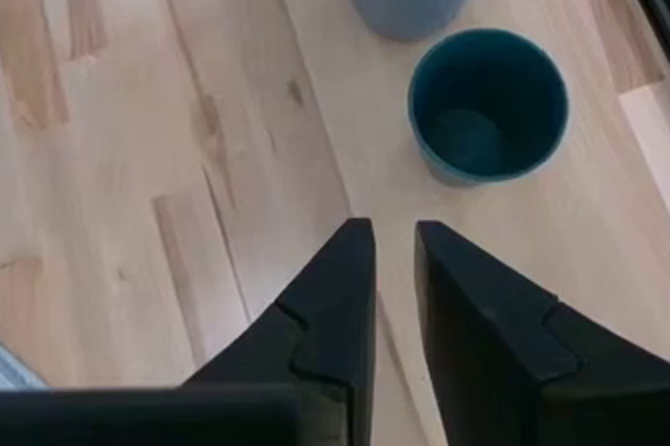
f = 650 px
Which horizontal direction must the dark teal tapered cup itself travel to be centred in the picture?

left

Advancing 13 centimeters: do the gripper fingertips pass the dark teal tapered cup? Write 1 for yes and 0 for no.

0

